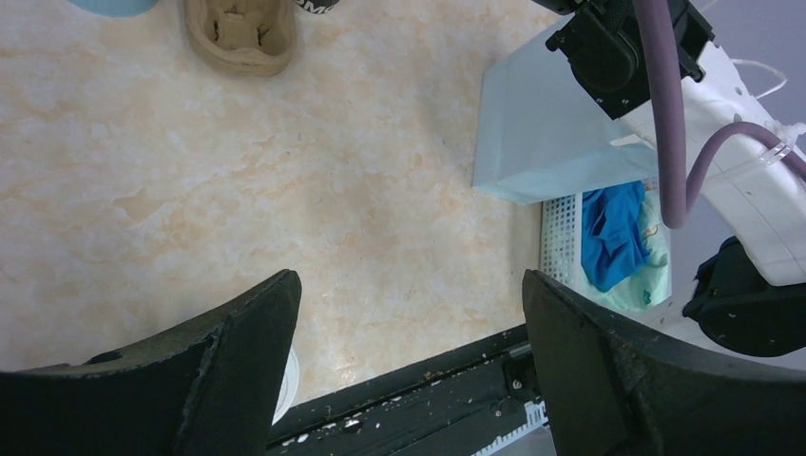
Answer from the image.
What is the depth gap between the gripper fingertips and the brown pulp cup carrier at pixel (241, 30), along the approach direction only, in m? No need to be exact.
0.38 metres
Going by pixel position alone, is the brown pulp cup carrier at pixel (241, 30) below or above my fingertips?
Above
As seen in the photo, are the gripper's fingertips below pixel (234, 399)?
No
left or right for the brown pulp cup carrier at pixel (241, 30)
Left
